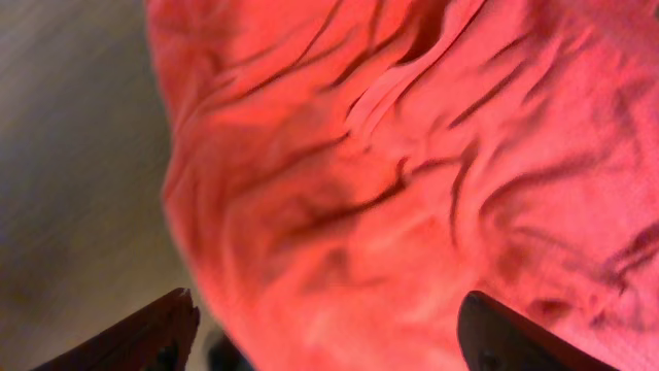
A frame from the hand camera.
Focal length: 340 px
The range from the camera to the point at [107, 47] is 24.3 centimetres.
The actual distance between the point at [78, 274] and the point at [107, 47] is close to 16.7 centimetres.
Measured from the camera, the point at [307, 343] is 17.0 centimetres away.
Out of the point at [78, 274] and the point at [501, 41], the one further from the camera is the point at [78, 274].
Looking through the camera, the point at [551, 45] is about 14.6 centimetres away.
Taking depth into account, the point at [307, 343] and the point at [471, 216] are 10.3 centimetres apart.
